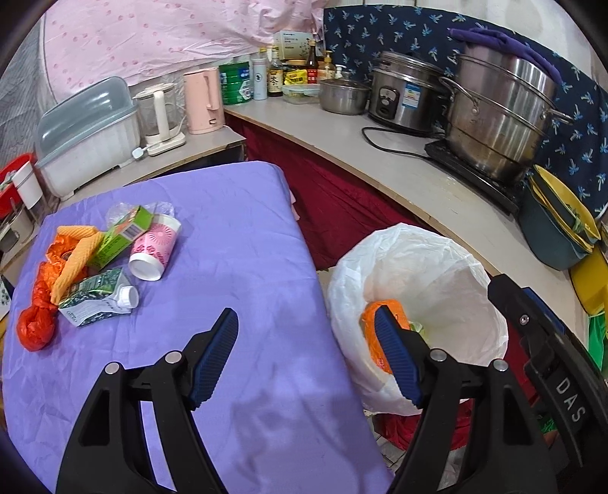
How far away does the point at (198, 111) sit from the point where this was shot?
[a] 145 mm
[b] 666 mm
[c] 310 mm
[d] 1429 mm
[b]
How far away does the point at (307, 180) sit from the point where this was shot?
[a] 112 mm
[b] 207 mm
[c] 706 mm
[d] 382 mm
[c]
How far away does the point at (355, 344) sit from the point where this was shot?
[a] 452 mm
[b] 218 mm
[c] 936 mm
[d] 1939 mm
[b]
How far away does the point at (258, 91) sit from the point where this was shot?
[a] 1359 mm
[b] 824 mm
[b]
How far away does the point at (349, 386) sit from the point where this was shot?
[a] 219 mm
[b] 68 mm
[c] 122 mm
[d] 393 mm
[a]
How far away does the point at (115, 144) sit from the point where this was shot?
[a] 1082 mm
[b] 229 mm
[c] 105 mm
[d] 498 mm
[d]
